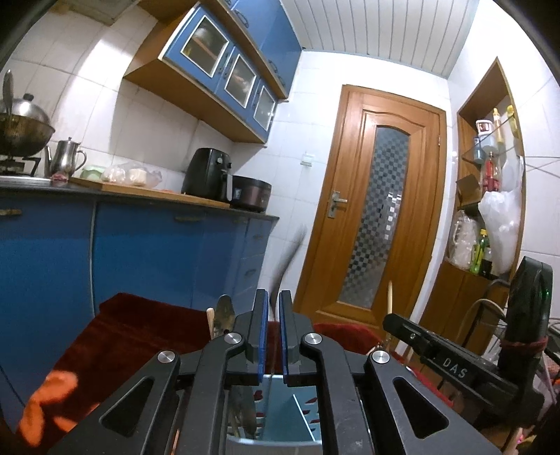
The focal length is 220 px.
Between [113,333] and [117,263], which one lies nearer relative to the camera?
[113,333]

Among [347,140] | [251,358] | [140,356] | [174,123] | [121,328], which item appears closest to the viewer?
[251,358]

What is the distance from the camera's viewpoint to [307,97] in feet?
4.65

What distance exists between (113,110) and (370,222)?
1610 mm

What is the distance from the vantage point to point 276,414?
139 mm

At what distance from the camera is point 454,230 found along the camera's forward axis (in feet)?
3.19

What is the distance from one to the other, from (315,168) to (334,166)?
0.451ft

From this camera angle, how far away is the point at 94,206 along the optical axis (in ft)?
1.23

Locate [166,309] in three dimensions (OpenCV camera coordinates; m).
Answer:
(-0.205, 0.133, 0.357)

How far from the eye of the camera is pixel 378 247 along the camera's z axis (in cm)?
132.4

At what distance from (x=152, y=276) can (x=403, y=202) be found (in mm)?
1456

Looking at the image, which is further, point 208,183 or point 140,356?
point 208,183

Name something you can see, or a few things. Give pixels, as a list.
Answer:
- fork (289, 256)
- holder (301, 420)

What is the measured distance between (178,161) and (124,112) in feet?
1.62

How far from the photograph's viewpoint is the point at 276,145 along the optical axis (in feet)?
4.98

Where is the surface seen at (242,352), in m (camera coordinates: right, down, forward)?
(-0.013, 0.044, 0.076)

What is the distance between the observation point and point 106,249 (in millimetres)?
435

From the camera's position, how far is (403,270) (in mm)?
1268
